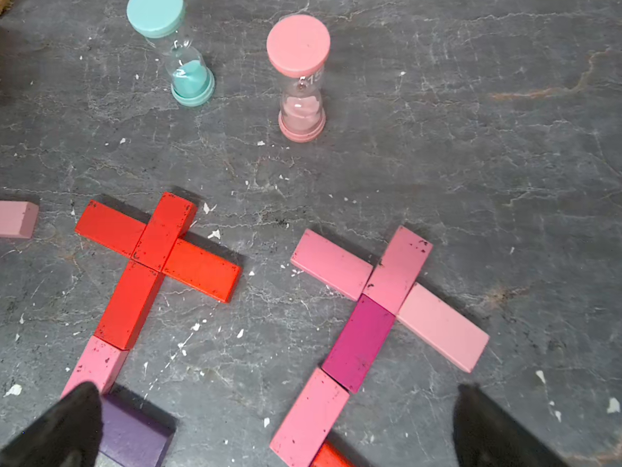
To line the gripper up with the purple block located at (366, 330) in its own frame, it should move 6.0 centimetres to the right and 11.2 centimetres down.
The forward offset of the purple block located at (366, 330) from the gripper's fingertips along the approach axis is 13.3 centimetres.
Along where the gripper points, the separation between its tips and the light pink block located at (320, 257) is 17.2 centimetres.
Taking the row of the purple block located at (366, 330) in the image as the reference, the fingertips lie below it.
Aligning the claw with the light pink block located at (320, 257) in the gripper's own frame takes 2.8 centimetres to the right and 7.9 centimetres down.
